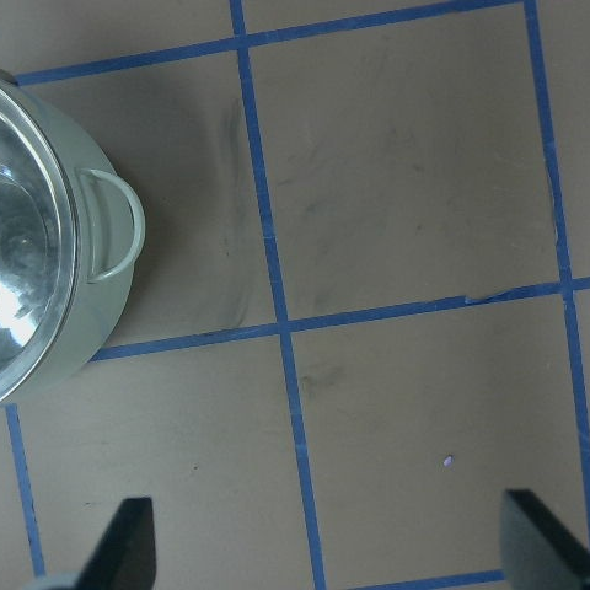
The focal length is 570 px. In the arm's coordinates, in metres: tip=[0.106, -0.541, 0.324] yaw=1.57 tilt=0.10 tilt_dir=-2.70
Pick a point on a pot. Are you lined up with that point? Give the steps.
Pot: pixel (14, 224)
Going straight down, the gripper lands at: (313, 362)
Error right in the picture ≈ -0.224 m
Error up in the picture ≈ 0.116 m
Picture right, in the arm's axes = (cos(yaw), sin(yaw)) = (cos(1.57), sin(1.57)) = (0.001, 1.000)
Picture up, in the arm's axes = (-sin(yaw), cos(yaw)) = (-1.000, 0.001)
Move = error right × picture right + error up × picture up = -0.224 × (0.001, 1.000) + 0.116 × (-1.000, 0.001) = (-0.116, -0.224) m
Goal = tip + move = (0.106, -0.541) + (-0.116, -0.224) = (-0.010, -0.765) m
Distance to move = √((-0.116)² + (-0.224)²) = 0.252 m
Lined up (within 0.02 m)? 0.252 ≥ 0.02, so no
